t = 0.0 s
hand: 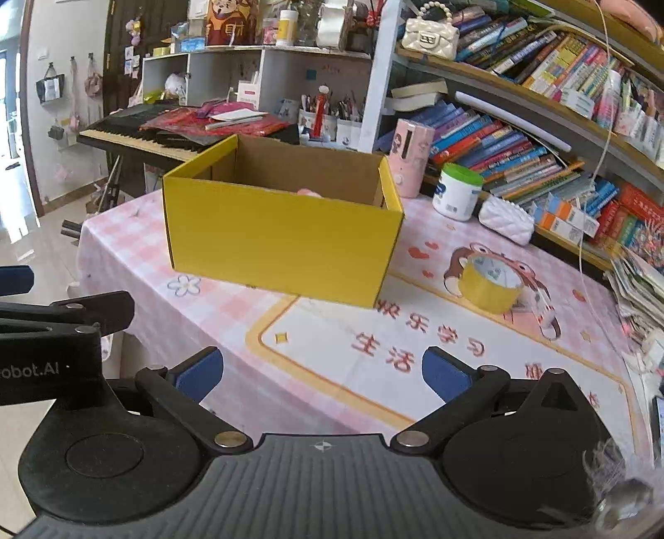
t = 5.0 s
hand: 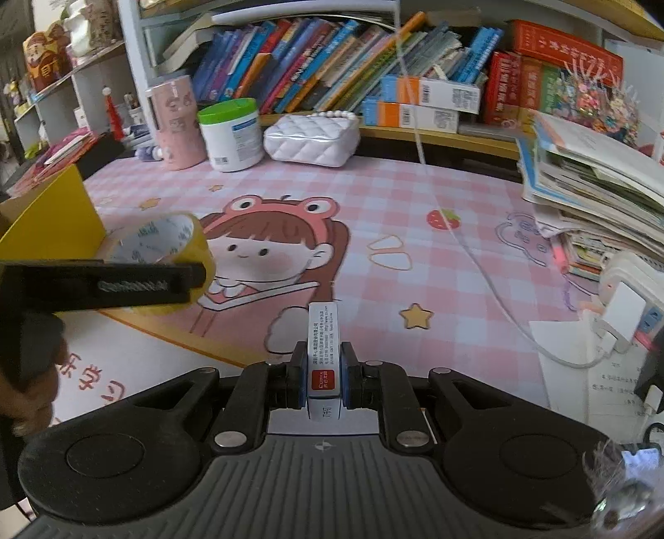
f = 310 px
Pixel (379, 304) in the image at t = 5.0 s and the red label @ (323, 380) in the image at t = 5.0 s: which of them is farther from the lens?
Pixel (379, 304) in the image at t = 5.0 s.

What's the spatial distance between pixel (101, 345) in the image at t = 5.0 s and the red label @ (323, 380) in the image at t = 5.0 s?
23.9 cm.

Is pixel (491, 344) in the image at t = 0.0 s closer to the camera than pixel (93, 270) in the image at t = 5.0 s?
No.

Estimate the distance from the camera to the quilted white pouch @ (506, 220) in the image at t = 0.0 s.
55.1 cm.

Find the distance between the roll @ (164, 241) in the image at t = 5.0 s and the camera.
25.1 cm.

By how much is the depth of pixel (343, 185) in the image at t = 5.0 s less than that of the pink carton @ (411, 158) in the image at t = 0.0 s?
21.0 cm.

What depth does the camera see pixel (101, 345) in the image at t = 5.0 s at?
23.2 cm.

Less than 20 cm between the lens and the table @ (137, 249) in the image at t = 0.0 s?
No.

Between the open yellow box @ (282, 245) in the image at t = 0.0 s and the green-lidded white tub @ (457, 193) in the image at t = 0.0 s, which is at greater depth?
The green-lidded white tub.

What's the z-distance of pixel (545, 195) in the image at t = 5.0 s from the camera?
21.5 cm.

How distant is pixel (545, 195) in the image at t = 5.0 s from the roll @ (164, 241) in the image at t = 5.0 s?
34.3 cm.

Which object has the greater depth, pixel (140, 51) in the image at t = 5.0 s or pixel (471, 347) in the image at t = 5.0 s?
Pixel (140, 51) in the image at t = 5.0 s.

